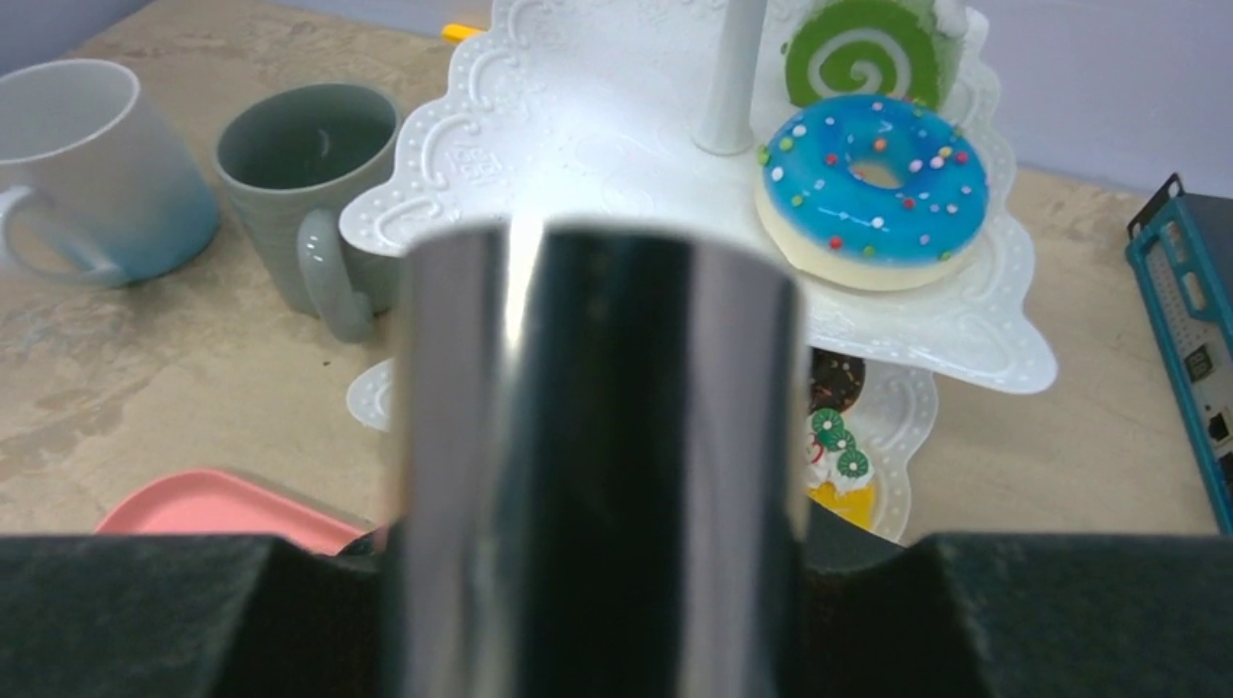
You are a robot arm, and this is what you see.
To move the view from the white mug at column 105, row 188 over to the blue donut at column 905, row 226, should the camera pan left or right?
right
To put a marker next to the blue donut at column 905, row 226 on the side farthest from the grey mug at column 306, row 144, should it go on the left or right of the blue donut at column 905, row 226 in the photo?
right
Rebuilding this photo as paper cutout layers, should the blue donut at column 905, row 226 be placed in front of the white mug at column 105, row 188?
yes
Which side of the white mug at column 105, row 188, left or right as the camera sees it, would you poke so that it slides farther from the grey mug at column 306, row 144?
right
